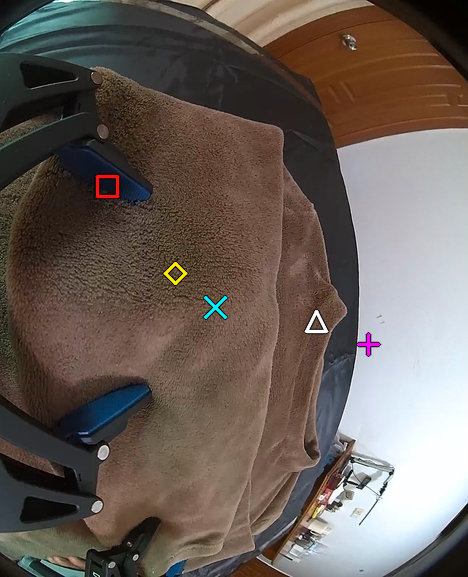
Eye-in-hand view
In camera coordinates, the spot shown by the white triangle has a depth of twenty-two centimetres.
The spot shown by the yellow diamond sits ten centimetres from the camera.
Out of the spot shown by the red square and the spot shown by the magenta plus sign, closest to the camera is the spot shown by the red square.
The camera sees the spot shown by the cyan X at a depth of eleven centimetres.
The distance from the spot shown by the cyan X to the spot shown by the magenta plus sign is one hundred fifty-three centimetres.
